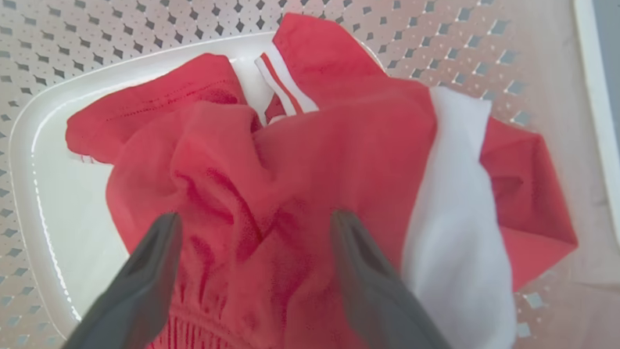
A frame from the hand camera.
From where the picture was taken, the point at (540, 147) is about 17.9 centimeters away.
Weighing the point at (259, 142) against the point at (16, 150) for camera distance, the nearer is the point at (259, 142).
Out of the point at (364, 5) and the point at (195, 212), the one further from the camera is the point at (364, 5).
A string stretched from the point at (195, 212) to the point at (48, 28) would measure 14.1 centimeters.
